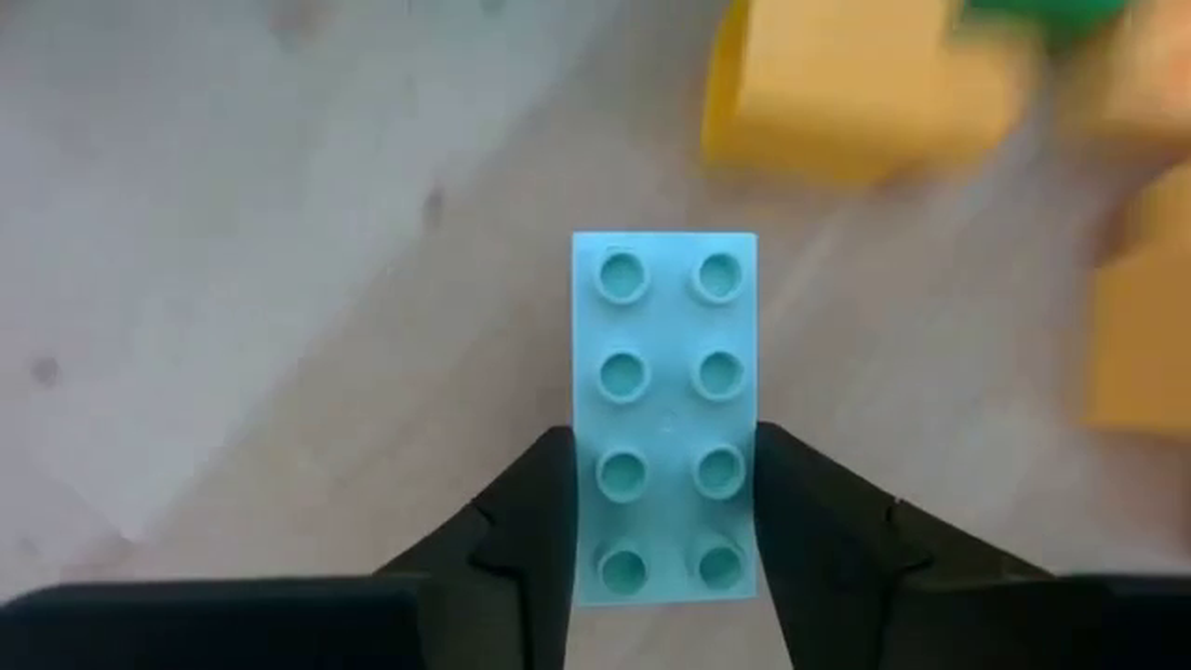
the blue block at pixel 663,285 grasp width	3.1 centimetres
